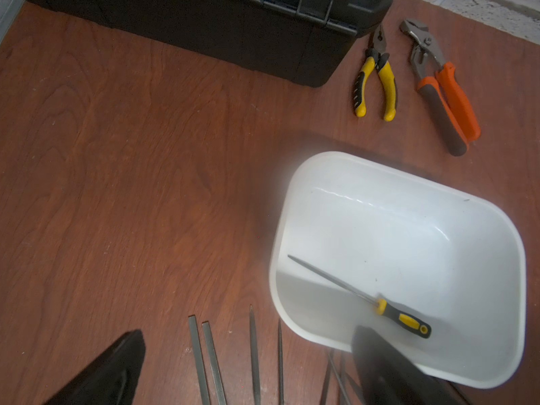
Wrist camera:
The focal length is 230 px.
Seen from the camera, the spot at (59, 24) lies at a depth of 27.1 centimetres.
Ranking the spot at (385, 72) and the spot at (185, 295) by depth, the farther comes out as the spot at (385, 72).
From the viewpoint, the spot at (58, 34) is farther than the spot at (31, 297) by approximately 6.0 centimetres.
From the lens, the spot at (37, 348) is about 20.1 centimetres away.
The depth of the spot at (197, 368) is 22.5 centimetres.
In the real scene, the spot at (59, 24) and the spot at (197, 368) are separated by 42.3 centimetres, point to point.
